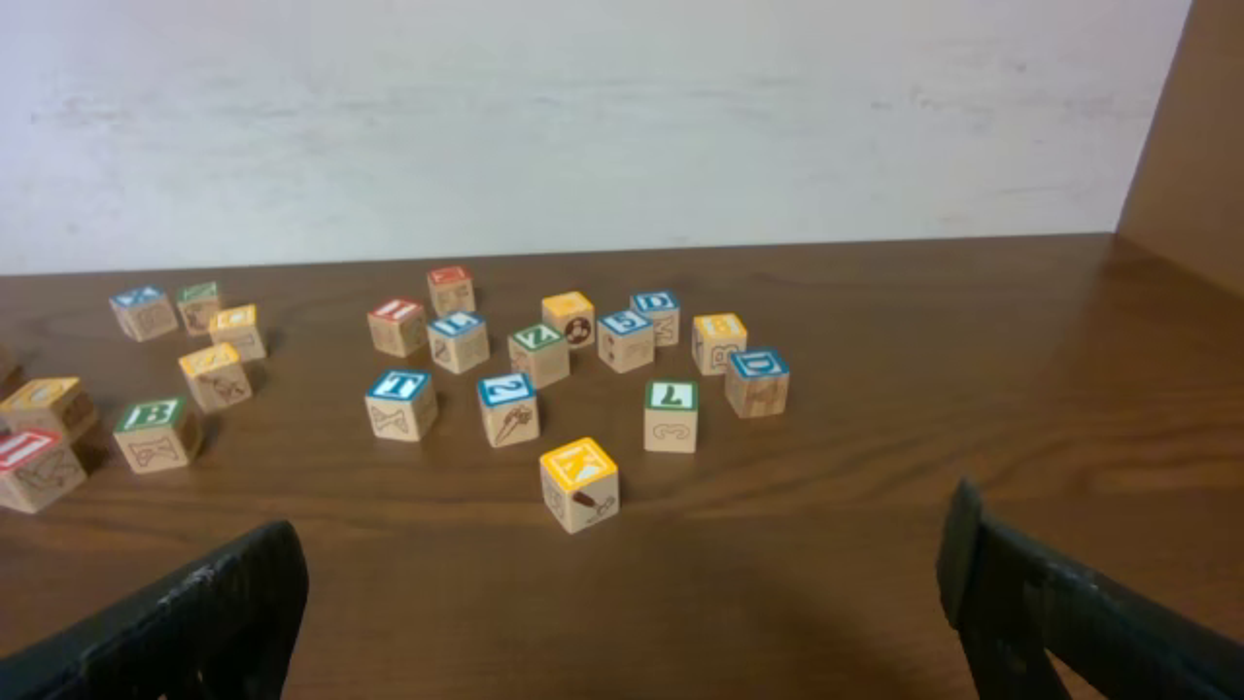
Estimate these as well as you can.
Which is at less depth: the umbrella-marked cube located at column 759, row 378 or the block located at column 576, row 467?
the block
